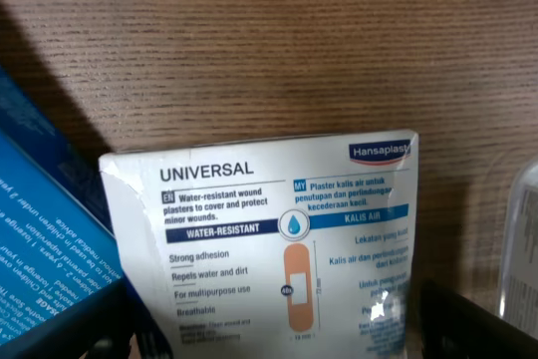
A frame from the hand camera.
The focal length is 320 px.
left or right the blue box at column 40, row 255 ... Left.
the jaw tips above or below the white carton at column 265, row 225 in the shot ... Below.
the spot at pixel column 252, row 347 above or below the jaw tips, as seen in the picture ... Below.
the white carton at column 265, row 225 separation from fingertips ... 2.7 cm.
